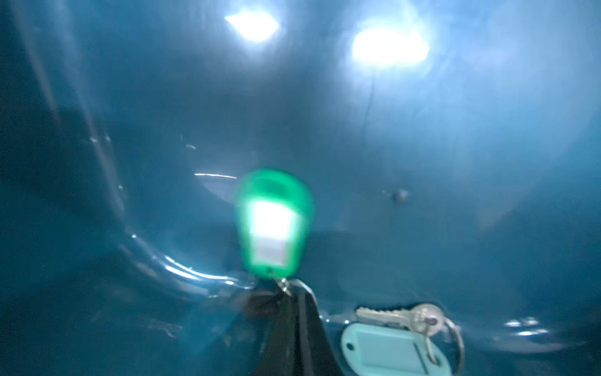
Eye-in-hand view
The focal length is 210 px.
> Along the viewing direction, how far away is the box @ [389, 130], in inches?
2.8 inches
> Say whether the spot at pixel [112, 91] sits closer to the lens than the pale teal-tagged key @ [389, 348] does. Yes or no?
Yes
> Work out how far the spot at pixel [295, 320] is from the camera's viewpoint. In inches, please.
3.0 inches
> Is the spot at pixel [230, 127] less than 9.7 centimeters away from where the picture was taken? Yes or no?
Yes
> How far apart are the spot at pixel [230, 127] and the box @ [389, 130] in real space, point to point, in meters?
0.054 meters
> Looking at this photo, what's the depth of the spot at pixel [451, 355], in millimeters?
109 millimeters
